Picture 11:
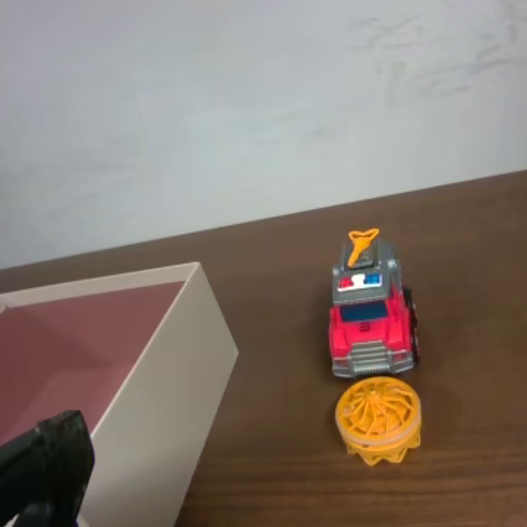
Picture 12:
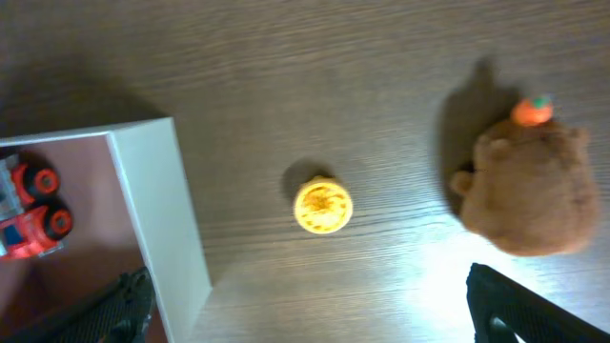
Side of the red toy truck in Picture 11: right.
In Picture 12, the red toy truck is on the left.
